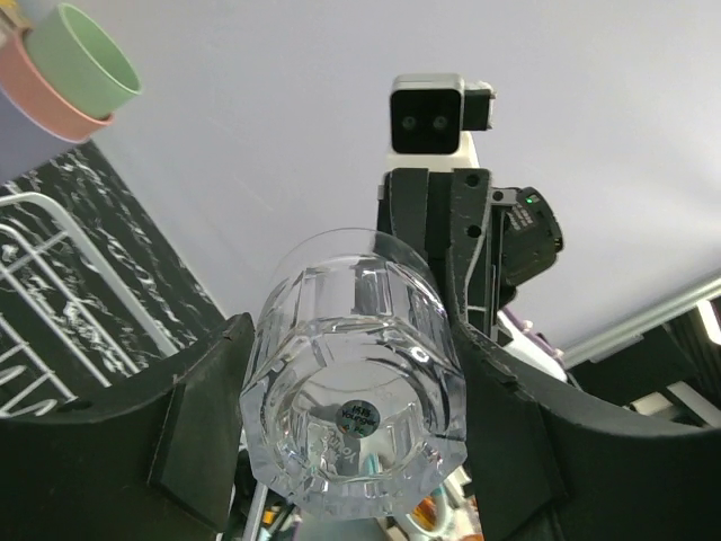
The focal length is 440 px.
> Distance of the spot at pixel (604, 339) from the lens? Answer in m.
0.842 meters
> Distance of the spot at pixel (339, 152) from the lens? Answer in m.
0.728 meters
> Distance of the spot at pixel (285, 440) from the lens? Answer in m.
0.129 meters
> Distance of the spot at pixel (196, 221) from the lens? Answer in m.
0.762 meters
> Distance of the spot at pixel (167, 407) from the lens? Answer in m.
0.076 meters
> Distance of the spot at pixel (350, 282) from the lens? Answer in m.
0.143 meters
